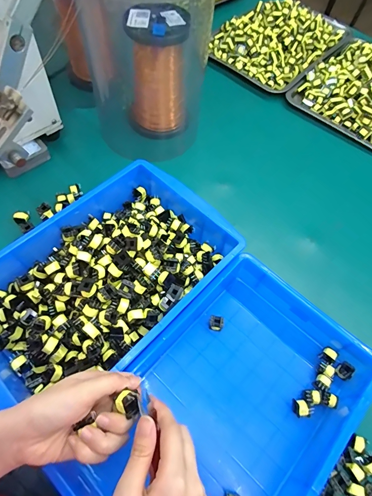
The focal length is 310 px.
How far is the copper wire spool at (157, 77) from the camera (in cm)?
60.2
